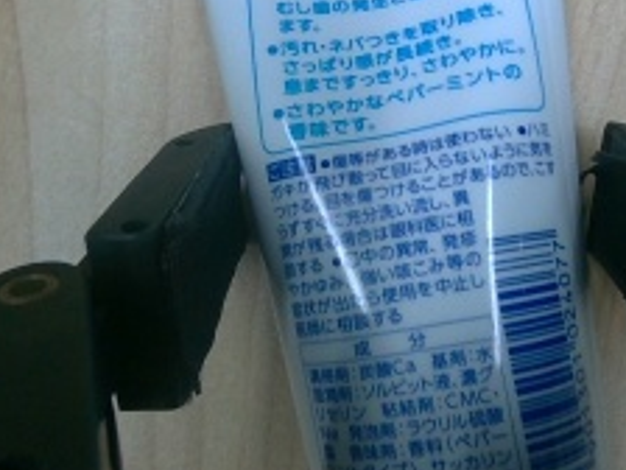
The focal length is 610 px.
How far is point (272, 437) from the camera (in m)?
0.110
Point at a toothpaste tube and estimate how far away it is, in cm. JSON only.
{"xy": [412, 188], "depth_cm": 8.3}
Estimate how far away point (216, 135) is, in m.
0.090
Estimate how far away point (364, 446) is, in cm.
8.3
